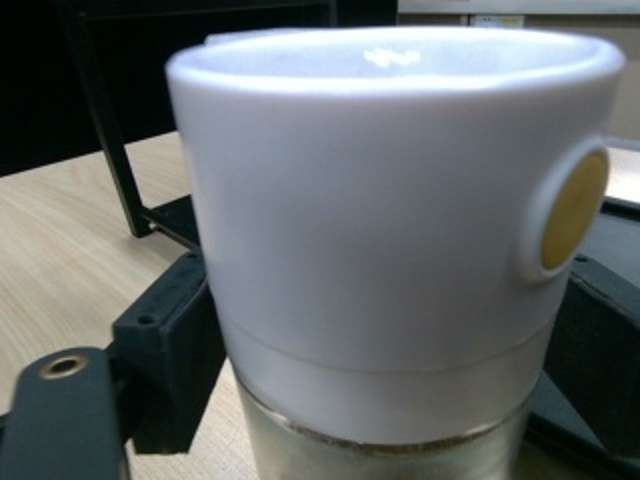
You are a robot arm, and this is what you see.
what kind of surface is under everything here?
It's a light wood-grain tabletop.
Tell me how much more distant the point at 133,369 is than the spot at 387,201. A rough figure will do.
From the viewpoint, the point at 133,369 is farther than the spot at 387,201 by approximately 3 centimetres.
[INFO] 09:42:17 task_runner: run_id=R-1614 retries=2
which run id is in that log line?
The run id is R-1614.
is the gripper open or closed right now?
The gripper is open, with its jaws spread apart.
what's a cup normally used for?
holding drinks
